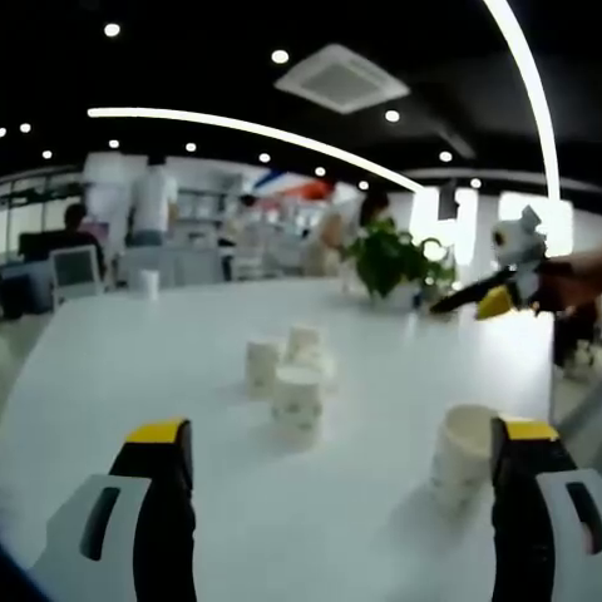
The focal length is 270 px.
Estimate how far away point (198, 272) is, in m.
1.049
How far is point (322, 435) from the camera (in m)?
0.295
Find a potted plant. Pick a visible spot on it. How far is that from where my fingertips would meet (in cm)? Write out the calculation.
Where the fingertips would meet: at (329, 410), depth ≈ 12.4 cm
Potted plant: at (395, 269), depth ≈ 82.1 cm
Forward = object depth − fingertip depth = 82.1 − 12.4 = 69.7 cm
Right of the fingertips ≈ 19.5 cm
Down from the fingertips ≈ -17.2 cm
Total distance = √(forward² + right² + down²) = √(69.7² + 19.5² + (-17.2)²) = 74.4 cm
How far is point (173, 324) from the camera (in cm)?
57.6
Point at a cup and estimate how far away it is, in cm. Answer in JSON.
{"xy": [264, 354], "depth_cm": 35.0}
